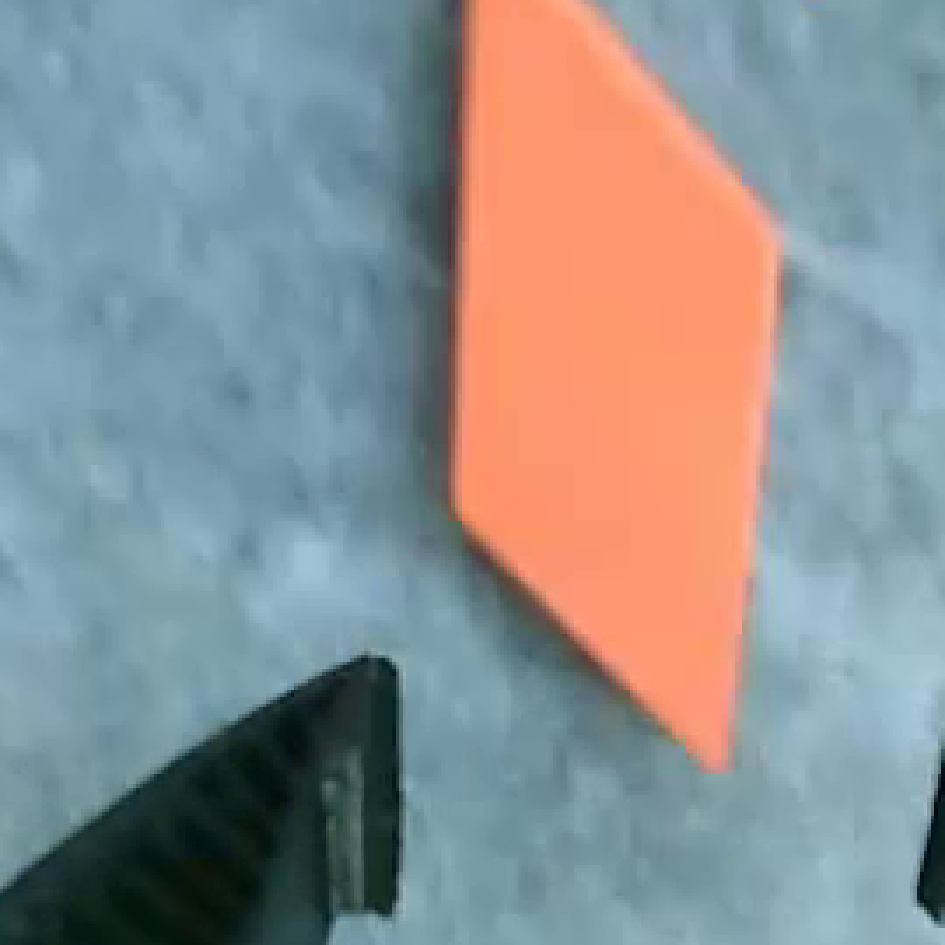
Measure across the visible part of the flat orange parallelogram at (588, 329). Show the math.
True span ≈ 2.6 cm
Opposite edges: (453, 327), (775, 334)
Apparent span = sqrt((775 - 453)^2 + (334 - 327)^2) = 322 px
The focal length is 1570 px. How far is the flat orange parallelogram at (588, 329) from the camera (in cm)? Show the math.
Depth = focal length * true span / apparent span = 1570 * 2.6 / 322 = 12.7 cm
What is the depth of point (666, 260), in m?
0.123
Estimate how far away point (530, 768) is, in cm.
14.9
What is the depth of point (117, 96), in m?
0.128
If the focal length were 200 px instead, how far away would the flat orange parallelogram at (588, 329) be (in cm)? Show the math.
Depth = focal length * true span / apparent span = 200 * 2.6 / 322 = 1.6 cm
